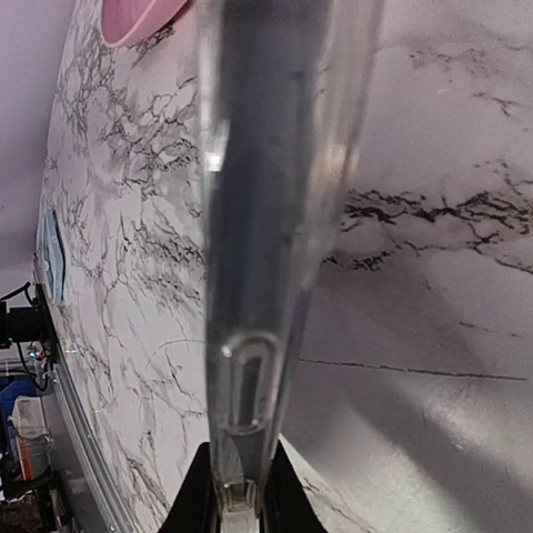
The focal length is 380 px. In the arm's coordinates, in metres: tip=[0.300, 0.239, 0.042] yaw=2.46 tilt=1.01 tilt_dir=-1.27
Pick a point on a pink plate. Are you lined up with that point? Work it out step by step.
Pink plate: pixel (127, 16)
Spot straight below the gripper: (326, 425)
Offset right in the picture ~ -0.168 m
Offset up in the picture ~ 0.254 m
Picture right, in the arm's axes = (cos(yaw), sin(yaw)) = (cos(2.46), sin(2.46)) = (-0.777, 0.630)
Picture up, in the arm's axes = (-sin(yaw), cos(yaw)) = (-0.630, -0.777)
Move = offset right * picture right + offset up * picture up = -0.168 * (-0.777, 0.630) + 0.254 * (-0.630, -0.777) = (-0.029, -0.303) m
New position = tip + move = (0.300, 0.239) + (-0.029, -0.303) = (0.271, -0.064) m
Length of the move = sqrt((-0.029)**2 + (-0.303)**2) = 0.304 m
Lined up (within 0.02 m)? 0.304 >= 0.02, so no
